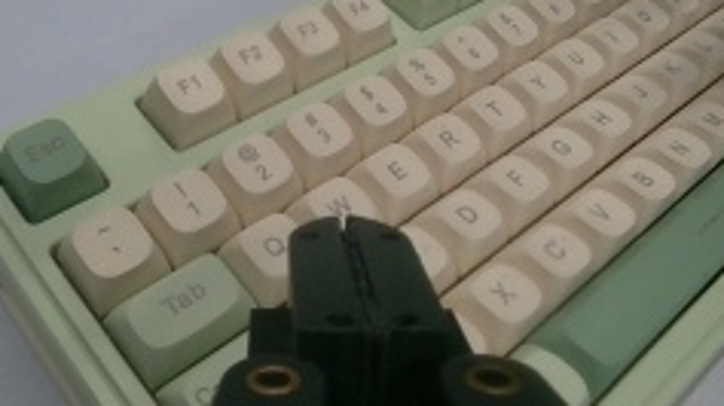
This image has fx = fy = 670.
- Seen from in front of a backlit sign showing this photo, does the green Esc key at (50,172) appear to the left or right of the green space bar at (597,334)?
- Left
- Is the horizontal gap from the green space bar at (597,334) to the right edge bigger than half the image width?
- No
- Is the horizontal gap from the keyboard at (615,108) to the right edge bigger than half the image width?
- No
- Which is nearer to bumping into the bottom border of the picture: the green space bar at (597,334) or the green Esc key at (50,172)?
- The green space bar
